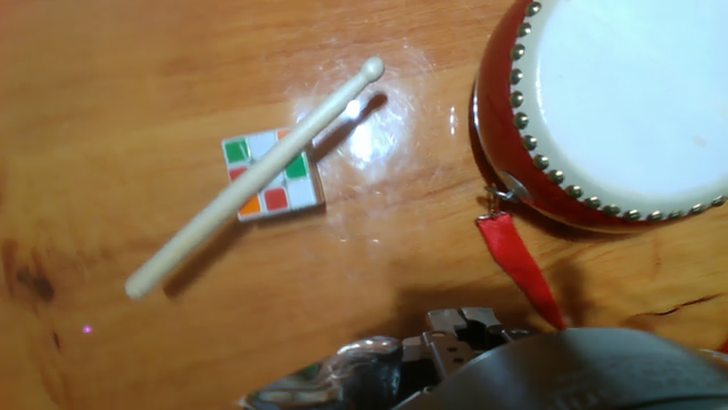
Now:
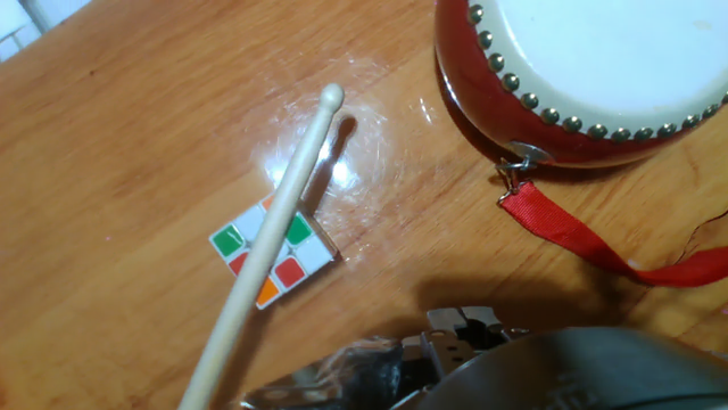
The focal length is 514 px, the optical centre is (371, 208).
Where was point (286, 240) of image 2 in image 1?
[283, 172]
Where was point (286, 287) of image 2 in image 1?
[268, 211]
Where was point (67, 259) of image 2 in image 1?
[98, 109]
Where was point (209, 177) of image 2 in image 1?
[245, 92]
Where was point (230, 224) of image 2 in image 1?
[244, 138]
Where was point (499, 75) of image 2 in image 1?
[514, 111]
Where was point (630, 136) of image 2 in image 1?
[599, 207]
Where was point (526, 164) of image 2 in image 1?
[508, 196]
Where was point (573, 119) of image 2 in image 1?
[558, 172]
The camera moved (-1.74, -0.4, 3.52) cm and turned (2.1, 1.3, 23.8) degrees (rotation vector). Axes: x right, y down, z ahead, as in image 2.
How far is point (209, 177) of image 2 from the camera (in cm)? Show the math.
In image 1: (245, 92)
Lens distortion: small
Corrected for the turn = (245, 92) rotated by (-2.1, -1.3, -23.8) degrees = (201, 173)
Disparity in x = 201 - 209 = -8 px, too small to triangulate
Estimated depth ≈ 37.0 cm
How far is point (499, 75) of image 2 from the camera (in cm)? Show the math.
In image 1: (514, 111)
Lens distortion: small
Corrected for the turn = (514, 111) rotated by (-2.1, -1.3, -23.8) degrees = (454, 84)
Disparity in x = 454 - 499 = -45 px
Pixels from centre = 454 - 371 = 83 px
Depth = (focal length * move right - pixels from centre * move ahead) / disparity = (514 * (-1.74) - 83 * 3.52) / (-45) = (-894.36 - 292.16) / (-45) = -1186.52 / (-45) = 26.4 cm
